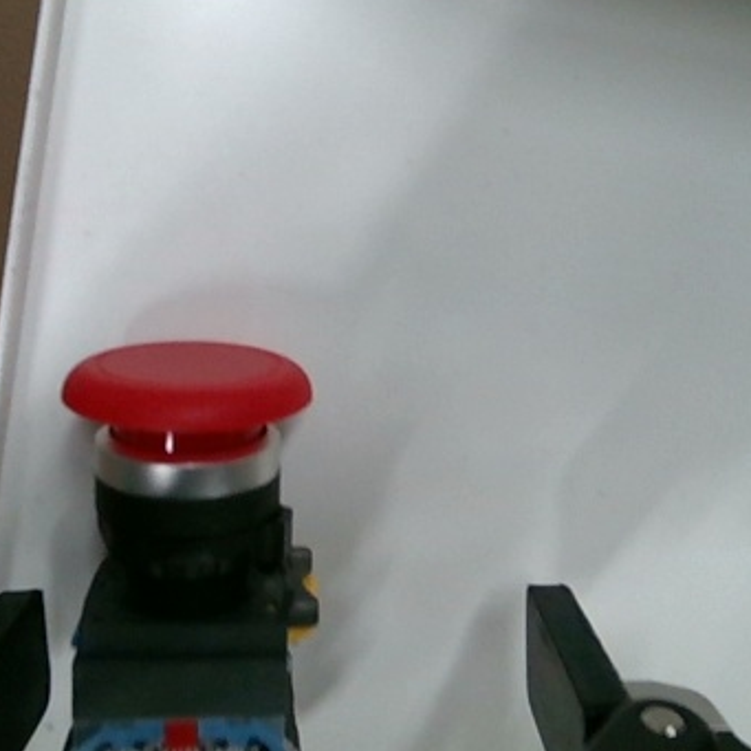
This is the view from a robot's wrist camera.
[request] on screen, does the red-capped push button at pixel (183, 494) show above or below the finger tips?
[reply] above
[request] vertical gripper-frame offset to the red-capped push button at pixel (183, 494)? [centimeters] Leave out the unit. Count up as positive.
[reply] +3.6
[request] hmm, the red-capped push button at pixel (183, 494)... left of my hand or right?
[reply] left
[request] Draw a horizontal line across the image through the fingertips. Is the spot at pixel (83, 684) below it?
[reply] yes
